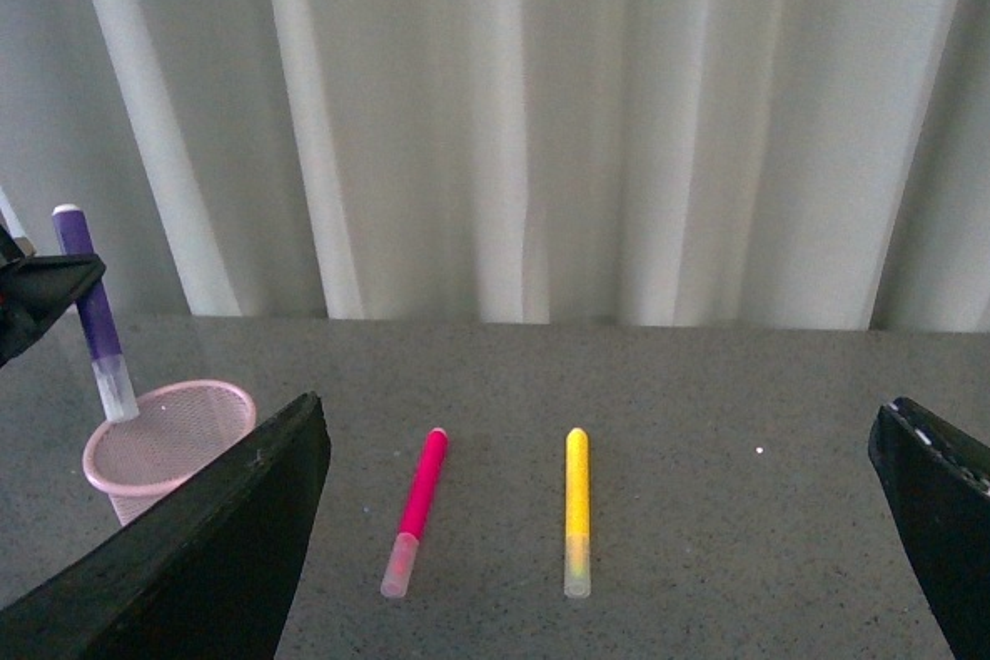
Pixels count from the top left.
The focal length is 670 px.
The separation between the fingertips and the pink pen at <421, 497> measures 38.3 cm.
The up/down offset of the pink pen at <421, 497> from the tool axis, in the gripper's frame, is 29.0 cm down.
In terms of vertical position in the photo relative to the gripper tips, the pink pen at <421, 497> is further down.
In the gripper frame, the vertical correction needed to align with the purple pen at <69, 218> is 8.1 cm down.
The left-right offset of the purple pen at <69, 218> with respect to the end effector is 25.4 cm left.
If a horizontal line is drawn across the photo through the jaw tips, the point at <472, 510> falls below it.
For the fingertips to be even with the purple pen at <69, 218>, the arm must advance 23.6 cm.
